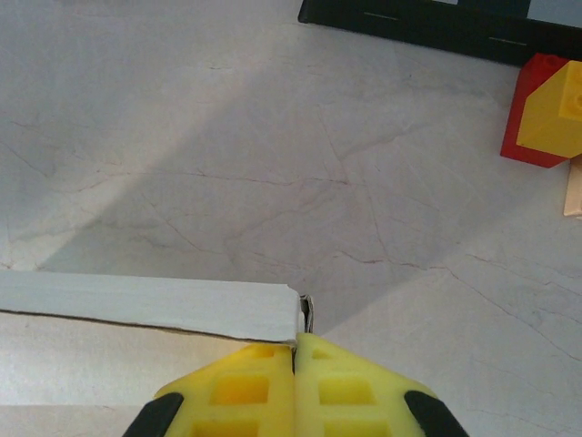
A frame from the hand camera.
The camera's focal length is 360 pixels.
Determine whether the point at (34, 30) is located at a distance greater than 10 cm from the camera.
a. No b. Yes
b. Yes
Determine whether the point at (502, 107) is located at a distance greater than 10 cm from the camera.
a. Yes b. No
a. Yes
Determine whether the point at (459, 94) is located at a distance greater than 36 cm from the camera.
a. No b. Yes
a. No
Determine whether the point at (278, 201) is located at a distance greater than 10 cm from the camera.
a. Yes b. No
a. Yes
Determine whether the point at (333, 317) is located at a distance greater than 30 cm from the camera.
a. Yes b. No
b. No
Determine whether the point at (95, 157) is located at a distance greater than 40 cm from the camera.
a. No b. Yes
a. No
